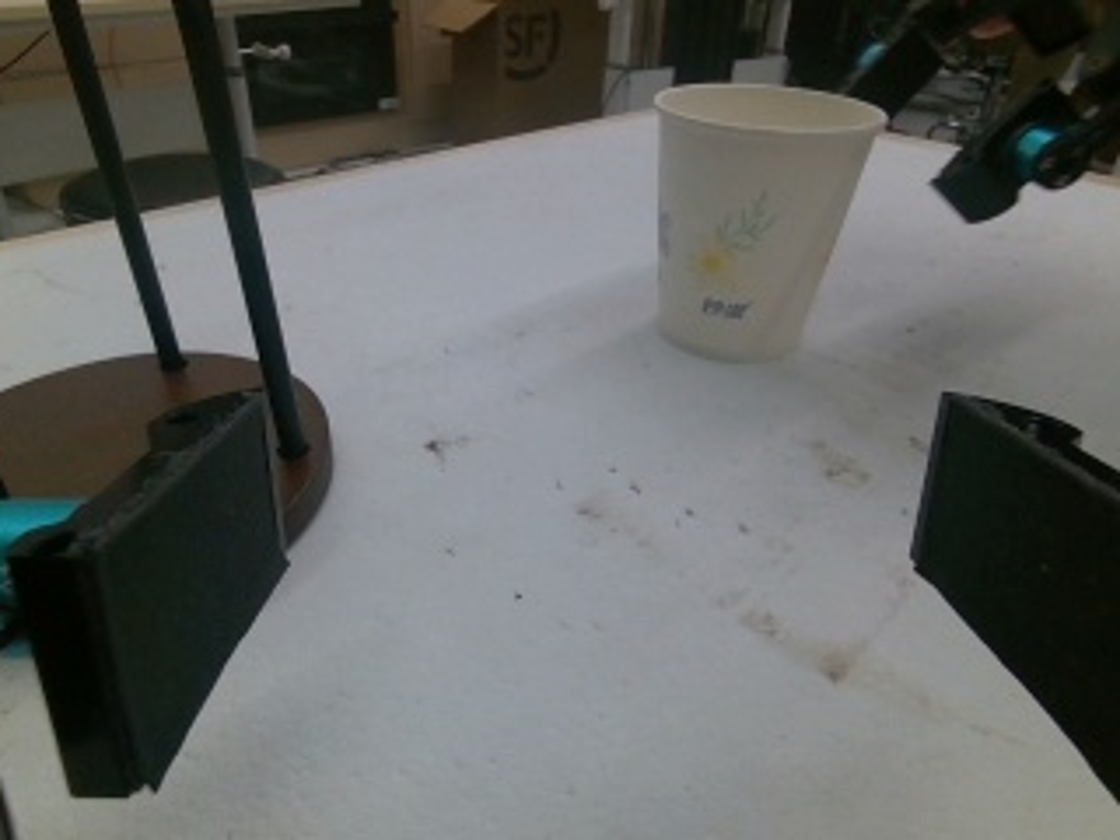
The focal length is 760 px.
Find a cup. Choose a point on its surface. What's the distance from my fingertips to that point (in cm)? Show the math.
Where the fingertips would meet: at (593, 470), depth ≈ 11.4 cm
Cup: at (761, 155), depth ≈ 22.6 cm
Ahead = object depth - fingertip depth = 22.6 - 11.4 = 11.2 cm
Right of the fingertips ≈ 6.0 cm
Down from the fingertips ≈ -8.6 cm
Total distance = sqrt(ahead^2 + right^2 + down^2) = sqrt(11.2^2 + 6.0^2 + (-8.6)^2) = 15.3 cm
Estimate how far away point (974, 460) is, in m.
0.09
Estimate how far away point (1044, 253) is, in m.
0.38
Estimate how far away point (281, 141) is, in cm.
250.9
